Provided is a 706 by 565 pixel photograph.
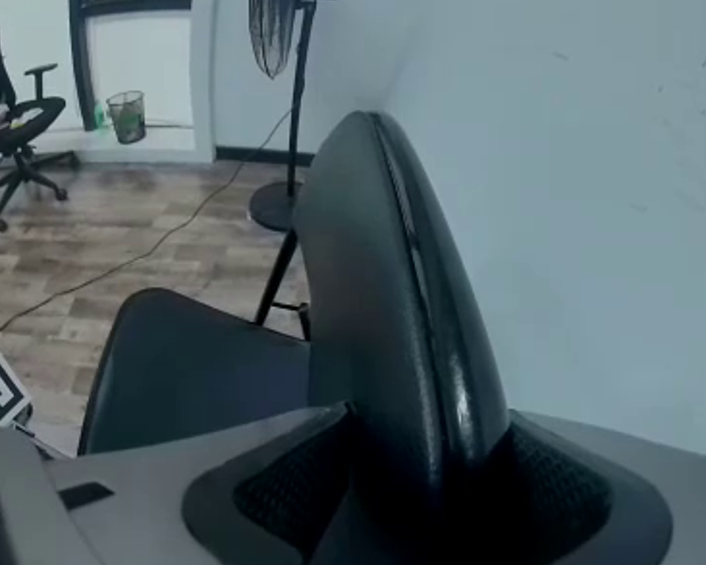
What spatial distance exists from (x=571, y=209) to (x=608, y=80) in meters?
0.185

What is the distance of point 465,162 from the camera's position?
1.957ft

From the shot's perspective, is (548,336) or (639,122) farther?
(548,336)

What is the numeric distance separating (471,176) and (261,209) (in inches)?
45.66

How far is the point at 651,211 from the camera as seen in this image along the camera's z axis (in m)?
0.201

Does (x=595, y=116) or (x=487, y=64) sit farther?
(x=487, y=64)

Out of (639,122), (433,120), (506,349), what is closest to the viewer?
(639,122)

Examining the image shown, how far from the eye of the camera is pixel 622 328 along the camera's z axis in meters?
0.236

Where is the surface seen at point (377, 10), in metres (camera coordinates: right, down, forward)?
(0.045, -1.335, 1.121)

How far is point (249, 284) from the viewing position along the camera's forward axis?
1214mm

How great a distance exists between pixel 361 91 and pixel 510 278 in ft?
4.825

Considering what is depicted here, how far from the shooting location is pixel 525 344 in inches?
15.47

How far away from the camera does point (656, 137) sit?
0.603 feet

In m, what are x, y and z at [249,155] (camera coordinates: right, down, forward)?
(-0.667, -0.780, 1.754)

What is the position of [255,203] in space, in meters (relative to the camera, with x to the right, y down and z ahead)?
(-0.511, -0.400, 1.496)

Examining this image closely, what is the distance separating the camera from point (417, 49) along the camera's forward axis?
3.153 feet

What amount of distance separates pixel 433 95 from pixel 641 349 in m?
0.891

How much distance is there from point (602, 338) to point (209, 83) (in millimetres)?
1948

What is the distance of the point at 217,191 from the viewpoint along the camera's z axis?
5.173 ft

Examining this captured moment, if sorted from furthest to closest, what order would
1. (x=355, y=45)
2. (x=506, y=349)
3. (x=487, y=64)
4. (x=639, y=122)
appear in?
(x=355, y=45) > (x=487, y=64) > (x=506, y=349) > (x=639, y=122)

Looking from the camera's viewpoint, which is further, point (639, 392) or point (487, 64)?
point (487, 64)

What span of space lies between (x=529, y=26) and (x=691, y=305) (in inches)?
21.50

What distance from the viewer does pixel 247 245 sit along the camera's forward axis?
1.351 metres
